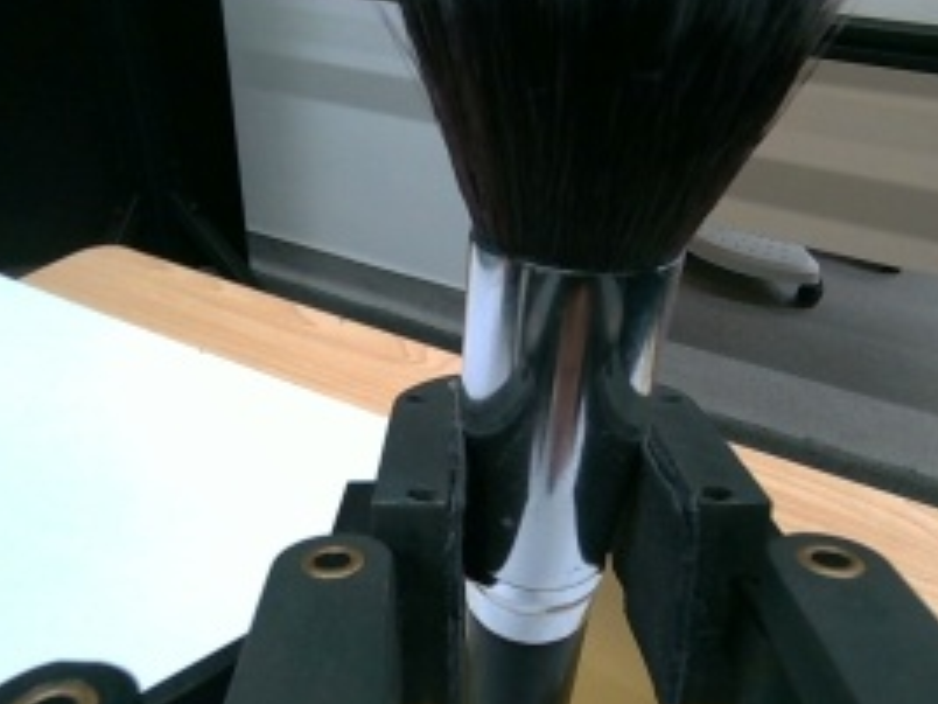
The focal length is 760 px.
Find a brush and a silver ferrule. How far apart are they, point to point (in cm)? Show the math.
Brush: pixel (614, 82), depth ~ 6.0 cm
Silver ferrule: pixel (565, 327), depth ~ 7.6 cm
Offset across the image ~ 1.8 cm
Depth offset = 7.6 - 6.0 = 1.6 cm
Total distance = sqrt(offset across the image**2 + depth offset**2) = sqrt(1.8**2 + 1.6**2) = 2.4 cm
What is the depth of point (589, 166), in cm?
6.5
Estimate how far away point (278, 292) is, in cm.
170.5
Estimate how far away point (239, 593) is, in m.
0.293
